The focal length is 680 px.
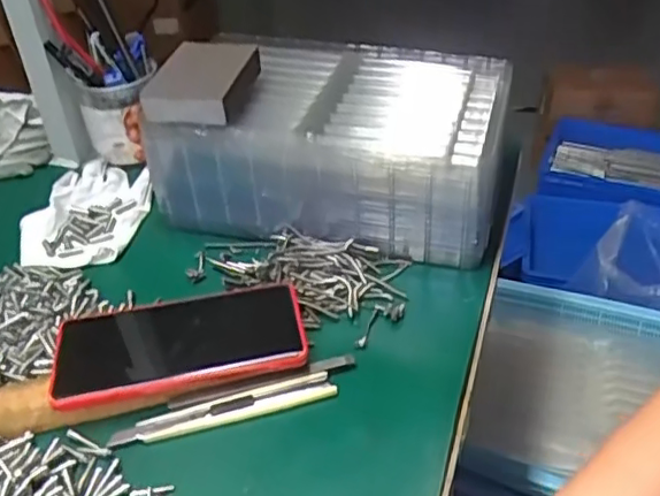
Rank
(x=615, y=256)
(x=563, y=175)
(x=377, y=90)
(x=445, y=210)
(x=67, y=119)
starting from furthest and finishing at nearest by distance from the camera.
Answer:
1. (x=563, y=175)
2. (x=615, y=256)
3. (x=67, y=119)
4. (x=377, y=90)
5. (x=445, y=210)

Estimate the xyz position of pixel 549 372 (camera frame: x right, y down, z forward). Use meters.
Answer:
(0.259, 0.147, 0.806)

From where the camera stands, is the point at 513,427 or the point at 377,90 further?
the point at 513,427

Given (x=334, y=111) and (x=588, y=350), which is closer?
(x=334, y=111)

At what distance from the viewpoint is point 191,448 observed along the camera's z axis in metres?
0.415

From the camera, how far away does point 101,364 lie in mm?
803

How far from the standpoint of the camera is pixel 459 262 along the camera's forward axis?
21.01 inches

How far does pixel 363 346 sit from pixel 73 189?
306 mm

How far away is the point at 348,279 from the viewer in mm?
523

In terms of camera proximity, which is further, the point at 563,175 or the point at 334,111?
the point at 563,175

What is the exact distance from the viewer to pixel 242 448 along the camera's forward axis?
415 mm

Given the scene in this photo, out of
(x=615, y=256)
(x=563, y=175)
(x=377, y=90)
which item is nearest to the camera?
(x=377, y=90)

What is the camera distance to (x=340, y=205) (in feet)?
1.737

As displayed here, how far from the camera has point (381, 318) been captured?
1.635 ft

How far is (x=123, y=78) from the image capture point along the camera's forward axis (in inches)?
23.90

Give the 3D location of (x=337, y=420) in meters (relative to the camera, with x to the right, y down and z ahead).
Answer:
(0.005, 0.108, 0.431)

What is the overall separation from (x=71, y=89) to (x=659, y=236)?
3.216 ft

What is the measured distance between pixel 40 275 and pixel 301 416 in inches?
9.93

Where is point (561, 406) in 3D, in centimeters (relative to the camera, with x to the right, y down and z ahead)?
(26.1, 17.8, 76.8)

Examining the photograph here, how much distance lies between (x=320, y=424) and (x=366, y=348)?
2.77 inches

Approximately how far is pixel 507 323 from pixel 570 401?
0.414 feet

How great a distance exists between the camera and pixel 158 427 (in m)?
0.428

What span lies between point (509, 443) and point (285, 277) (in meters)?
0.367
